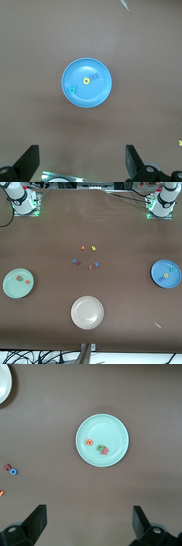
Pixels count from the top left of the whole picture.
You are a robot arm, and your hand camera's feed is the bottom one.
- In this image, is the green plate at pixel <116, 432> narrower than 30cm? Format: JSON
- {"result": true}
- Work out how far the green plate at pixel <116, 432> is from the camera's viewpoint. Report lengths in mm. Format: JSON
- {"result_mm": 565}
